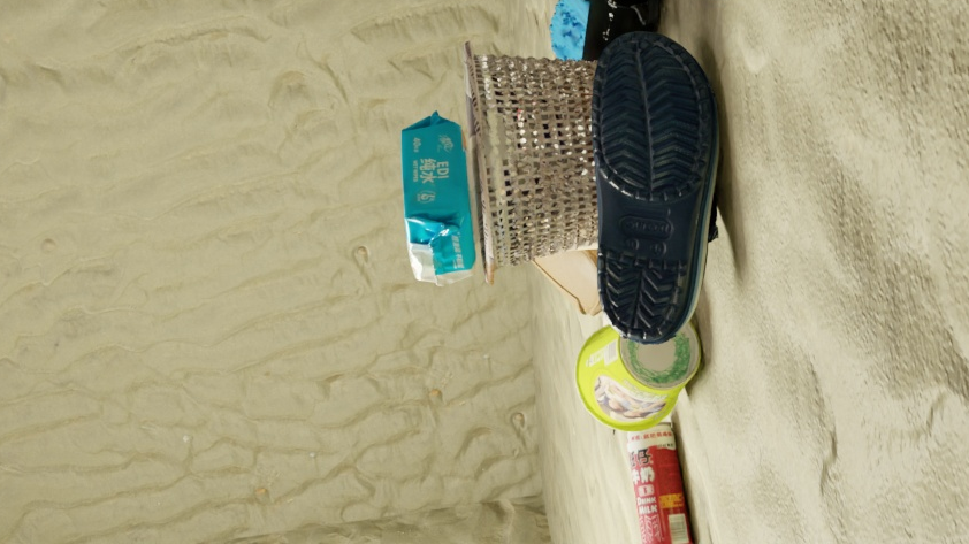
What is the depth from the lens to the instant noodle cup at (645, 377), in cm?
101.9
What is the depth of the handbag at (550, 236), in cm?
136.6
